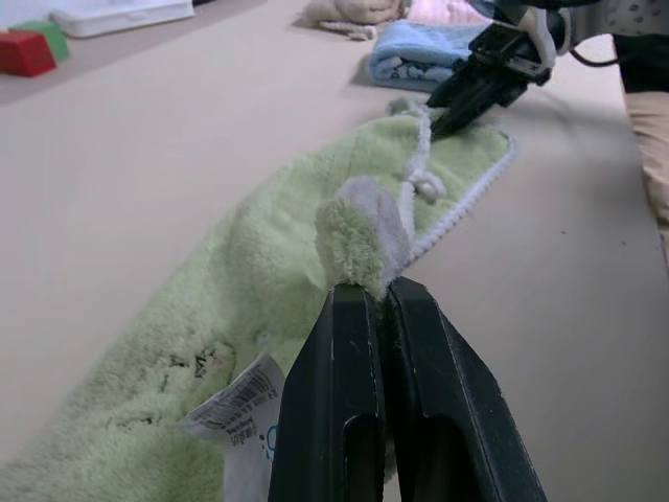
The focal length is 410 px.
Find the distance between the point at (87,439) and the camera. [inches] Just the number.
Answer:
5.8
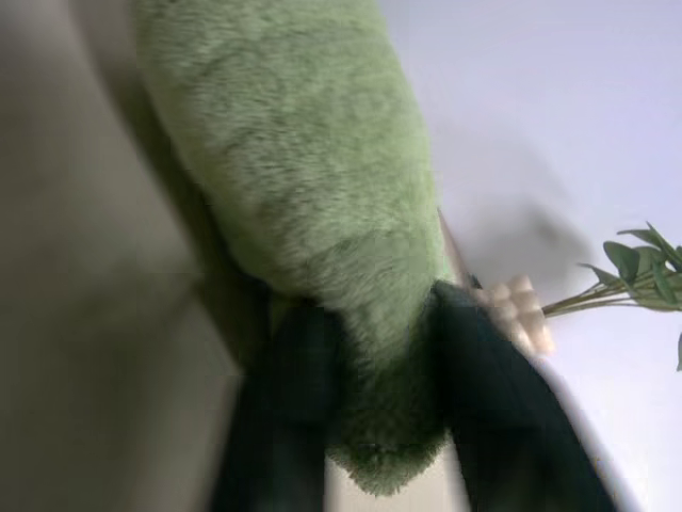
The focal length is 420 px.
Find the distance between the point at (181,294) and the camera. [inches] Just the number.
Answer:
3.4
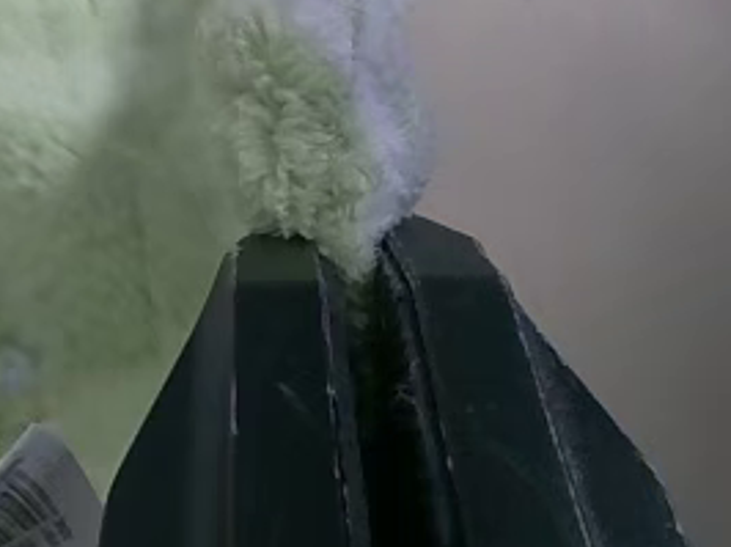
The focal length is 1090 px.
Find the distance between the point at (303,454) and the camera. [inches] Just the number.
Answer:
2.6
